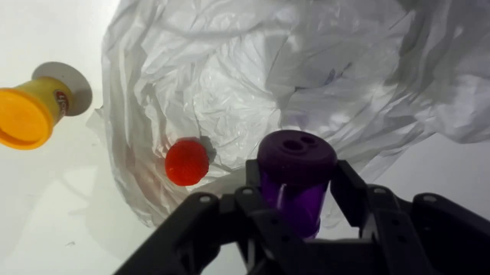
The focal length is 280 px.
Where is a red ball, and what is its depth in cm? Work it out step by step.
Pixel: (186, 160)
Edge pixels: (187, 140), (187, 185)
Apparent size = 185 - 140 = 45 px
Real size ~ 4.4 cm
Distance from the camera = focal length * real size / apparent size = 280 * 4.4 / 45 = 27.4 cm
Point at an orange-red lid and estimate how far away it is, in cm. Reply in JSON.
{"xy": [26, 119], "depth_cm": 21.8}
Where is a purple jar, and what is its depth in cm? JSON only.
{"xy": [296, 157], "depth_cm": 15.1}
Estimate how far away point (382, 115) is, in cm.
27.3
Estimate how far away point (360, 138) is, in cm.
28.3
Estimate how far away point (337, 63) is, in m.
0.254
